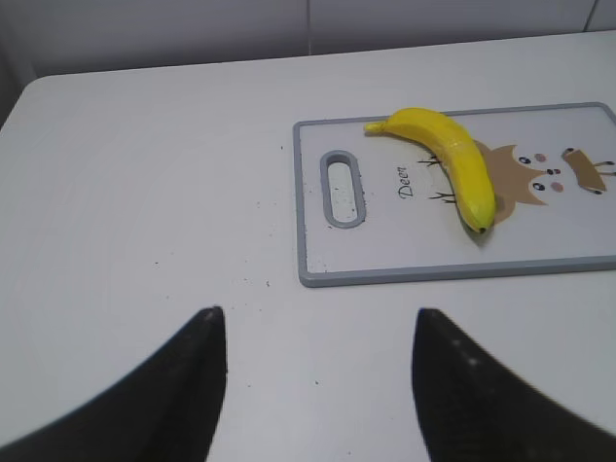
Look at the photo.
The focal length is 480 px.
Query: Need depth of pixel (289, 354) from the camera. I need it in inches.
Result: 14.8 inches
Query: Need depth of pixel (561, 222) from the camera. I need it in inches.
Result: 17.4 inches
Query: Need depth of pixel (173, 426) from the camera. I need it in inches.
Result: 3.3 inches
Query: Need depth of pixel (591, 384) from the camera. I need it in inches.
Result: 13.9 inches
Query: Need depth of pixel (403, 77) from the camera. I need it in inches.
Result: 24.1 inches
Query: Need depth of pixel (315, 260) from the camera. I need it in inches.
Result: 16.7 inches
